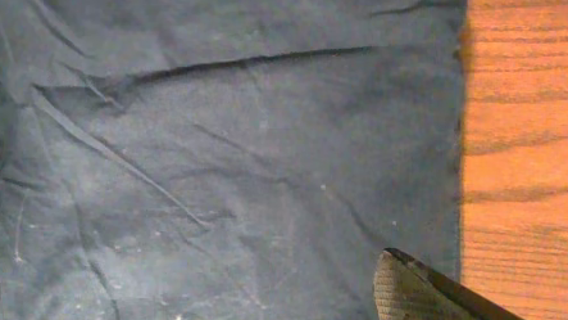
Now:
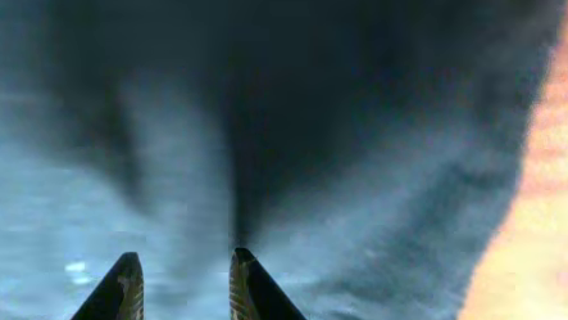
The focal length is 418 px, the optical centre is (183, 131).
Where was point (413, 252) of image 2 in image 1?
out of view
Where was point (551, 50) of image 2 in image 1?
out of view
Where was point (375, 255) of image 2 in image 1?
out of view
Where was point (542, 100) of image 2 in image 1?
out of view
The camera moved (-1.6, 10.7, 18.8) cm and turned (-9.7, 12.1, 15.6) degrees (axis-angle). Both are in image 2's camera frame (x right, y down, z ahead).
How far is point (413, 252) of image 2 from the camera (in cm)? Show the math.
Same point in image 1: out of view, so can't triangulate
Depth ≈ 12.4 cm
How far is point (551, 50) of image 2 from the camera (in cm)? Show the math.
Same point in image 1: out of view, so can't triangulate
Depth ≈ 9.6 cm
